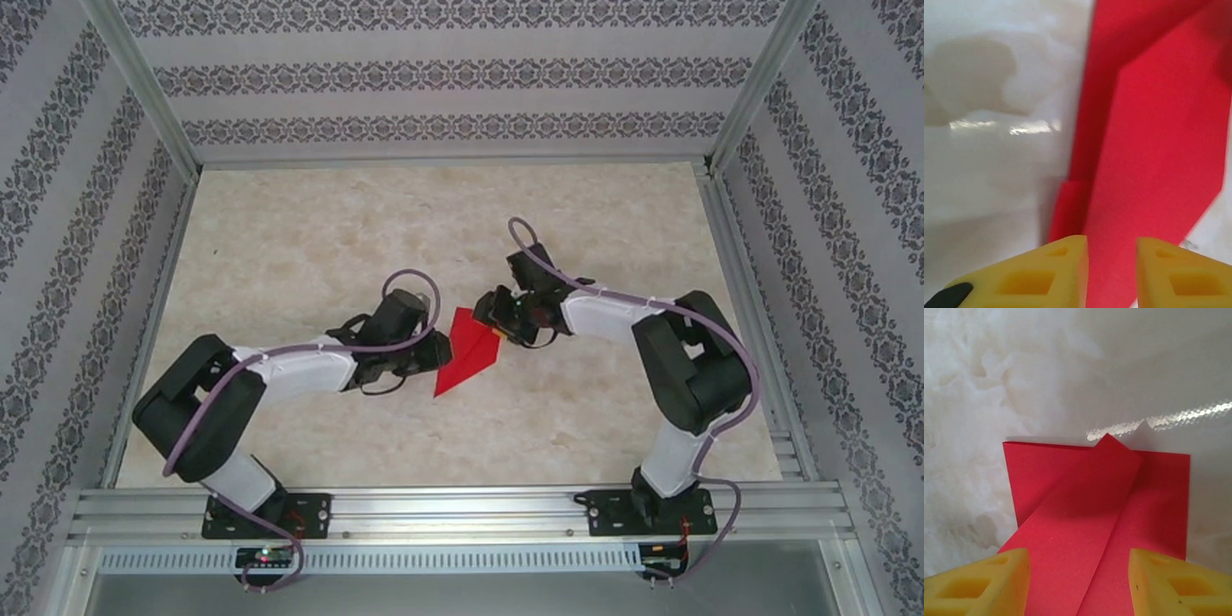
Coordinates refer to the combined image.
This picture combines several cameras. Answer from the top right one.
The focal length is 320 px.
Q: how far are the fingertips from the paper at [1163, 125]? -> Around 0.067 meters, I'd say.
